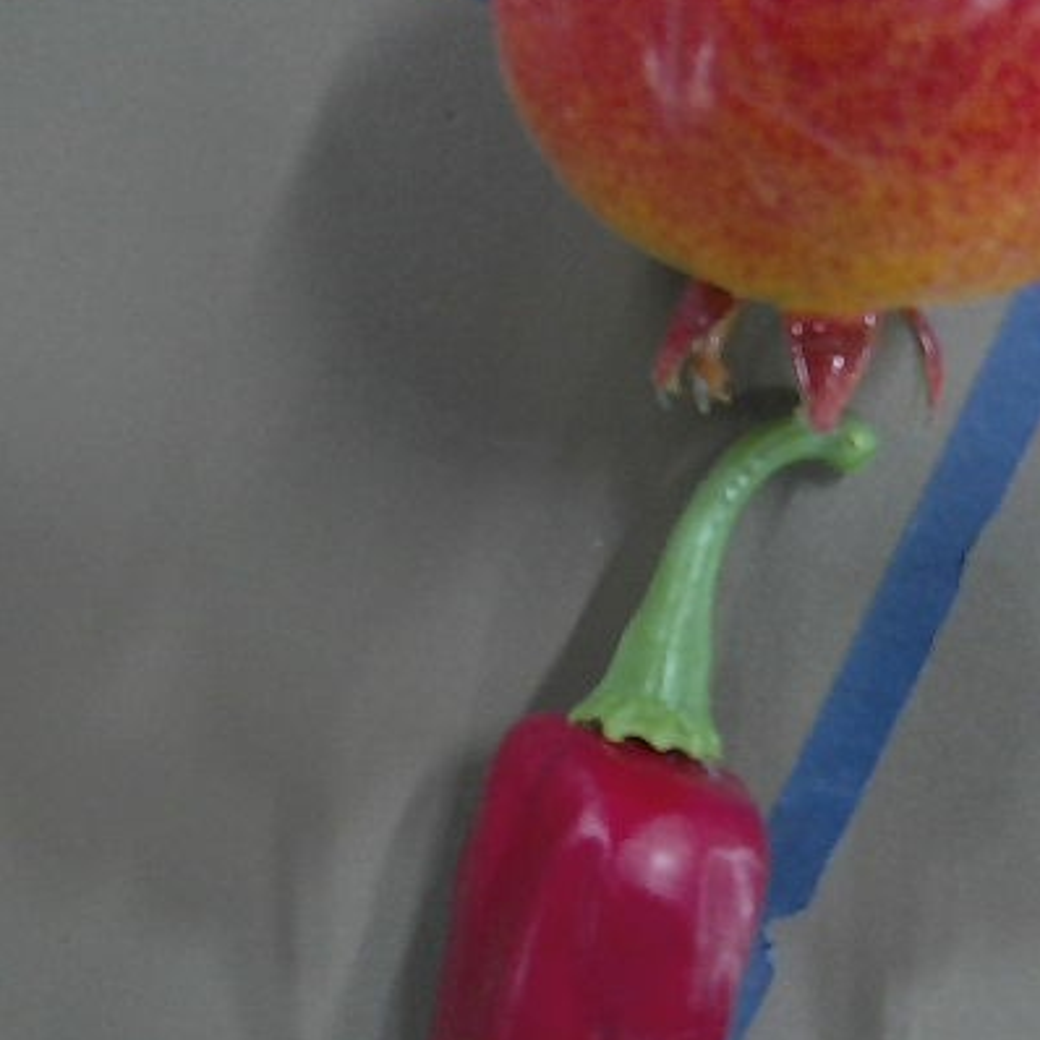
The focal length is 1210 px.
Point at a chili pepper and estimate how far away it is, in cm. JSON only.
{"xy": [612, 874], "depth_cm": 12.8}
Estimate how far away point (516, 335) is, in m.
0.167
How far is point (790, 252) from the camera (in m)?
0.111
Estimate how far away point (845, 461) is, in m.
0.159
